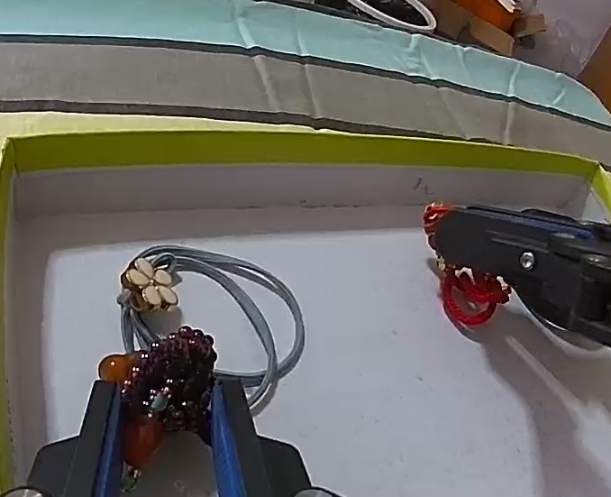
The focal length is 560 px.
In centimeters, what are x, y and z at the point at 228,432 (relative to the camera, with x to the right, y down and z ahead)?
(-1.3, 3.3, 9.6)

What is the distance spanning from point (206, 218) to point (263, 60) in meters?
0.116

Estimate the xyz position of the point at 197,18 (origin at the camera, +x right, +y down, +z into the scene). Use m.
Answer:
(-0.051, -0.120, 0.266)

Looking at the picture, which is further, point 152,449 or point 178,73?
point 178,73

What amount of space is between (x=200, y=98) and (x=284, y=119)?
0.123ft

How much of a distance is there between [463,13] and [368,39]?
117.8 cm

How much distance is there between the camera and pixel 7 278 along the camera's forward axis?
12.9 cm

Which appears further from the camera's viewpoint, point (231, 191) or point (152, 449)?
point (231, 191)

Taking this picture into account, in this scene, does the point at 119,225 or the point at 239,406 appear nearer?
the point at 239,406

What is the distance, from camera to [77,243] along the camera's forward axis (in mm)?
159

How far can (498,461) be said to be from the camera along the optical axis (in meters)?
0.168

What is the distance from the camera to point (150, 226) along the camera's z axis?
0.172 metres

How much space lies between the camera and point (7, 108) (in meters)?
0.186

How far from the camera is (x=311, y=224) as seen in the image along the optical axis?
0.199 m

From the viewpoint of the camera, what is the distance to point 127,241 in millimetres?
166

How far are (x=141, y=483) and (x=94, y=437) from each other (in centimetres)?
4.4

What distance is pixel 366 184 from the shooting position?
0.210 m

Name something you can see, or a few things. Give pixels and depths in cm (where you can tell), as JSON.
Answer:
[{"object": "dark garnet bead bracelet", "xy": [178, 376]}, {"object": "red knotted cord bracelet", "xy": [471, 295]}, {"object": "cream flower charm", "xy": [151, 283], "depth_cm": 14.7}]
